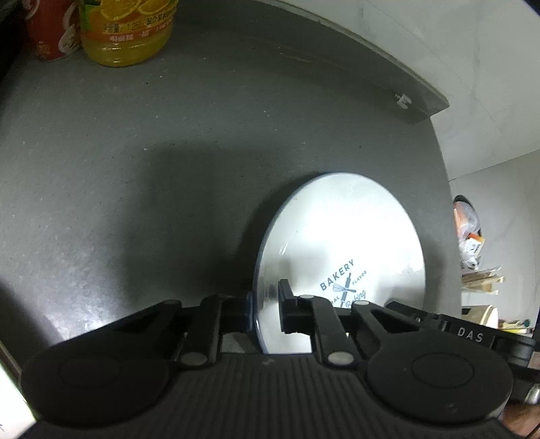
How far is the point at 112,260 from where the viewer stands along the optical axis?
0.135 meters

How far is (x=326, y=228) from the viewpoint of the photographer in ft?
0.625

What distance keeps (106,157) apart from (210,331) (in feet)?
0.451

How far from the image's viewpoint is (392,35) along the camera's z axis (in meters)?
0.206

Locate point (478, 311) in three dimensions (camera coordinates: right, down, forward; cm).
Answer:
(48.8, 19.7, 42.6)

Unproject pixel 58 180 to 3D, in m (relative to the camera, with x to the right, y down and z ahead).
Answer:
(-0.142, -0.032, 0.122)

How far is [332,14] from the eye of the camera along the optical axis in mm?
190

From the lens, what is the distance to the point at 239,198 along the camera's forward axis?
177 millimetres

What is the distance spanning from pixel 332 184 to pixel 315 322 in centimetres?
12.1

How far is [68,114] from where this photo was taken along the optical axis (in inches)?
4.98

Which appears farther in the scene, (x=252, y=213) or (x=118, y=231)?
(x=252, y=213)

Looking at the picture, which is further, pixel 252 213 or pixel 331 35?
pixel 331 35

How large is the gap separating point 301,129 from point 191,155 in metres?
0.099

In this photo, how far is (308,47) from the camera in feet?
0.732

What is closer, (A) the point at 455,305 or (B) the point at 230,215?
(B) the point at 230,215

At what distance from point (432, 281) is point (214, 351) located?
299mm

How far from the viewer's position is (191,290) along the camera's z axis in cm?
15.5

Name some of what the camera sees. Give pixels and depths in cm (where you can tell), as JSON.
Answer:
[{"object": "orange juice bottle", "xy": [128, 30]}, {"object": "raised ledge", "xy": [376, 69], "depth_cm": 25.2}, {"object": "red can", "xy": [50, 34]}, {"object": "dark grey counter", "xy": [168, 168], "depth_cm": 15.8}, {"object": "white plate", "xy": [341, 250], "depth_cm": 19.8}]
